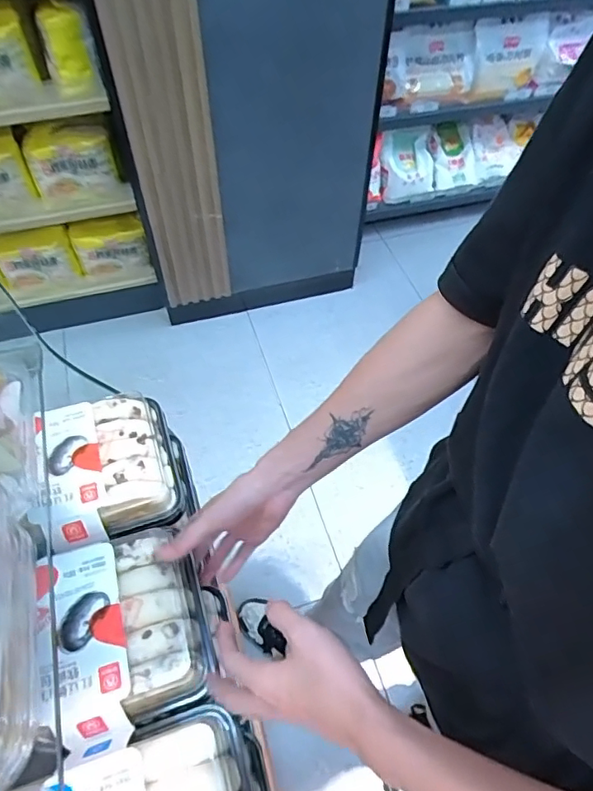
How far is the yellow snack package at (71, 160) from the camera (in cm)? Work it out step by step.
Endpoints: (23, 158), (115, 158)
True size: about 24.9 cm
Size in the image = 115 - 23 = 92 px
Focal length: about 520 px
Depth = focal length * true size / size in the image = 520 * 24.9 / 92 = 140.7 cm
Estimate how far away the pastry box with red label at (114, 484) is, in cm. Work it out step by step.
Endpoints: (89, 402), (116, 537)
True size: about 14.6 cm
Size in the image = sqrt((116 - 89)^2 + (537 - 402)^2) = 138 px
Depth = focal length * true size / size in the image = 520 * 14.6 / 138 = 55.0 cm
